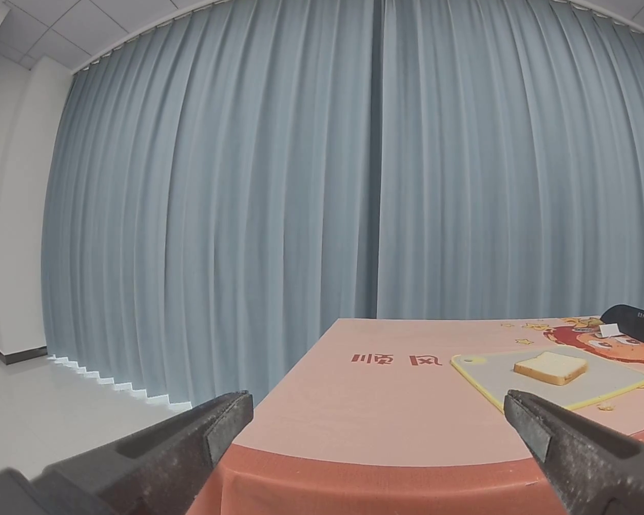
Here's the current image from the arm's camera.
Question: In this picture, how far from the camera is the surface at (217, 141)? (Unit: cm)
Answer: ~144 cm

Question: I need to know which is nearer the camera, the surface at (380, 313) or the surface at (236, 164).
Answer: the surface at (380, 313)

Question: Depth reading at the surface at (142, 288)? (Unit: cm)
Answer: ~153 cm

Question: The surface at (377, 153) is how far from the camera? (Unit: cm)
Answer: ~121 cm

Question: Roughly how far is the surface at (377, 153) from the surface at (273, 304) in the actual scene? (Unit: cm)
Answer: ~89 cm

Question: In three-dimensional space, how far apart are the surface at (142, 288) and the surface at (380, 313)? (Unit: cm)
Answer: ~144 cm

Question: Estimate depth: the surface at (457, 107). (Unit: cm)
Answer: ~113 cm

Question: What distance separates the surface at (273, 304) from the camera? (Unit: cm)
Answer: ~132 cm

